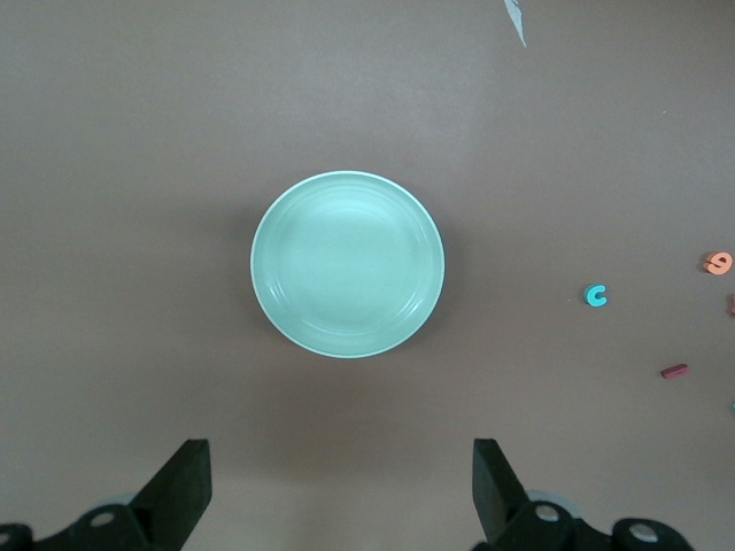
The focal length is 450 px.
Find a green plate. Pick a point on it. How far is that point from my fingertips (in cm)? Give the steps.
Where the fingertips would meet: at (343, 448), depth ≈ 16.4 cm
Green plate: at (348, 253), depth ≈ 47.0 cm
Ahead = object depth − fingertip depth = 47.0 − 16.4 = 30.6 cm
Right of the fingertips ≈ -1.3 cm
Down from the fingertips ≈ -9.1 cm
Distance = √(ahead² + right² + down²) = √(30.6² + (-1.3)² + (-9.1)²) = 32.0 cm
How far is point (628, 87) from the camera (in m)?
0.438
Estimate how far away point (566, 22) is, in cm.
42.0
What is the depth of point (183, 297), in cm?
48.1
